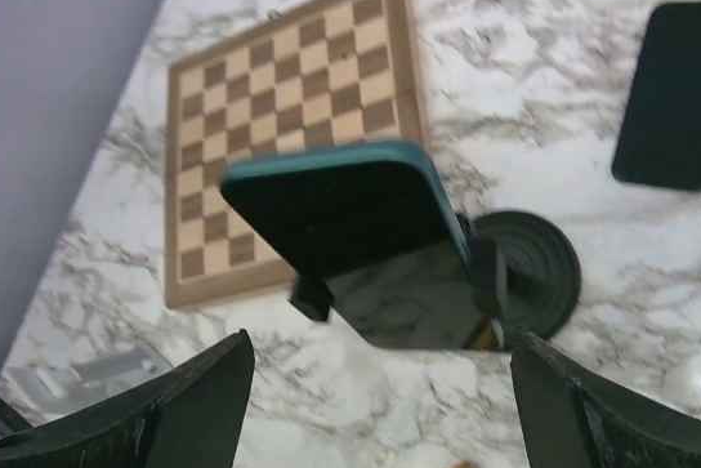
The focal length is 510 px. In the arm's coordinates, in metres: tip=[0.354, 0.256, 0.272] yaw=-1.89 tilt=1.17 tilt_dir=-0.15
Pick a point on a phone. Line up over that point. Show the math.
Phone: pixel (695, 49)
Spot straight below the gripper: (525, 384)
Error right in the image ≈ 0.147 m
Error up in the image ≈ 0.237 m
Image right, in the arm's axes = (cos(yaw), sin(yaw)) = (cos(-1.89), sin(-1.89)) = (-0.314, -0.949)
Image up, in the arm's axes = (-sin(yaw), cos(yaw)) = (0.949, -0.314)
Move = error right · image right + error up · image up = 0.147 · (-0.314, -0.949) + 0.237 · (0.949, -0.314) = (0.179, -0.214) m
Target = tip + move = (0.354, 0.256) + (0.179, -0.214) = (0.533, 0.042) m
Distance to move = √(0.179² + (-0.214)²) = 0.279 m
Lined up before moving (within 0.02 m)? 0.279 ≥ 0.02, so no
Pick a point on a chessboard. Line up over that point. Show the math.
Chessboard: pixel (325, 74)
Spot straight below the gripper: (525, 384)
Error right in the image ≈ -0.159 m
Error up in the image ≈ 0.293 m
Image right, in the arm's axes = (cos(yaw), sin(yaw)) = (cos(-1.89), sin(-1.89)) = (-0.314, -0.949)
Image up, in the arm's axes = (-sin(yaw), cos(yaw)) = (0.949, -0.314)
Move = error right · image right + error up · image up = -0.159 · (-0.314, -0.949) + 0.293 · (0.949, -0.314) = (0.328, 0.059) m
Target = tip + move = (0.354, 0.256) + (0.328, 0.059) = (0.682, 0.315) m
Distance to move = √(0.328² + 0.059²) = 0.333 m
Lined up before moving (within 0.02 m)? 0.333 ≥ 0.02, so no
